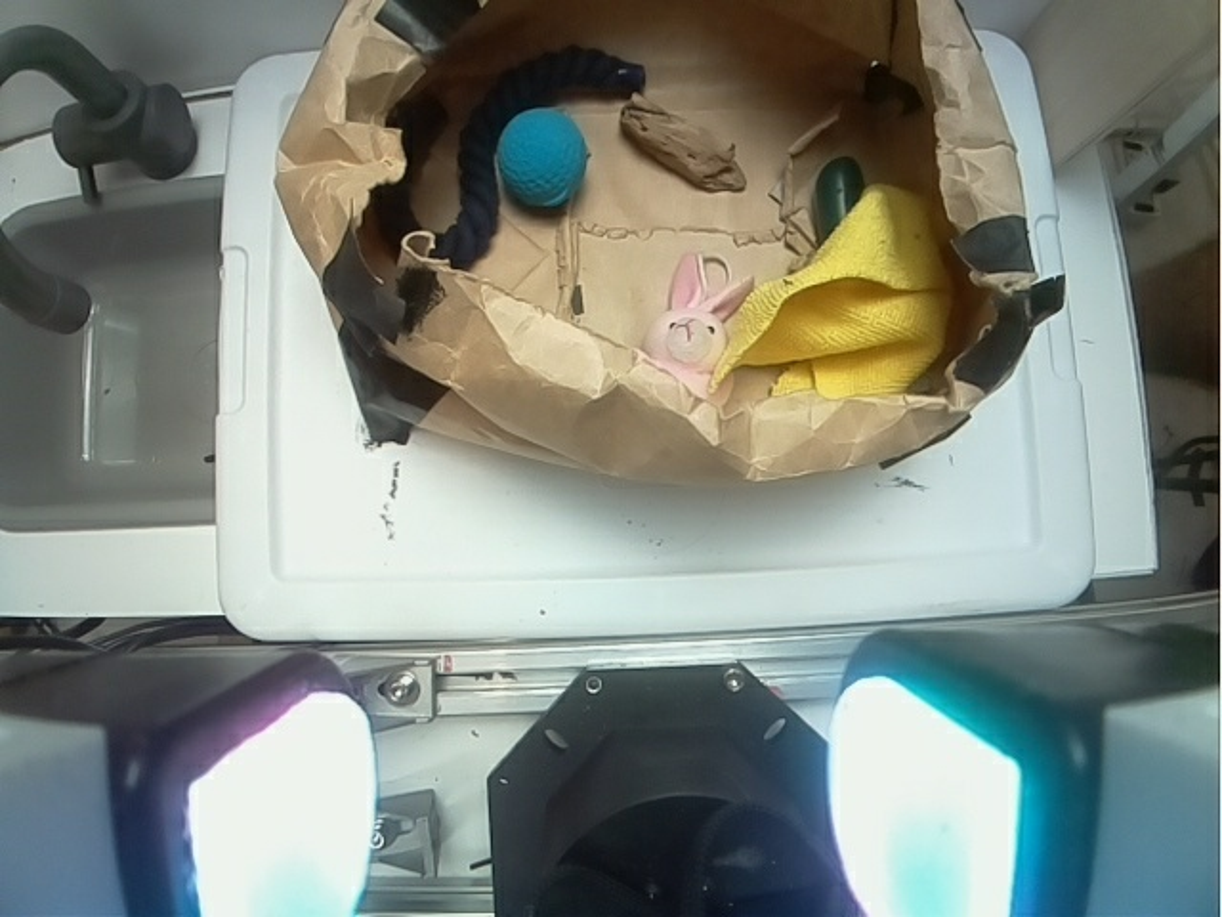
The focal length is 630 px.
How far from the camera would you say the pink bunny is? A rough figure will do. Use a full sentence.
Answer: From the lens, the pink bunny is about 26 cm away.
Would you mind estimating how wide the teal ball is? A rough figure will do. Use a full sentence.
Answer: The teal ball is approximately 4 cm in width.
What's your best estimate of how long the wood chip is? A rough figure will do. Use a full sentence.
Answer: A ruler laid along the wood chip would read about 7 cm.
Compared to 4 cm, is the wood chip wider?
Answer: No.
For the yellow cloth and the brown paper bowl, whose distance to the camera is larger? Use a full sentence.
Answer: Depth comparison of the yellow cloth and the brown paper bowl: the farther is the yellow cloth.
Distance of the wood chip near (682, 146) relative to the pink bunny near (690, 325)? A rough figure will do. Use a full sentence.
Answer: The distance of the pink bunny from the wood chip is about 10 cm.
Depth estimate for the teal ball, please. A rough figure will do. Use a full sentence.
Answer: The z-distance from the camera to the teal ball is 27 cm.
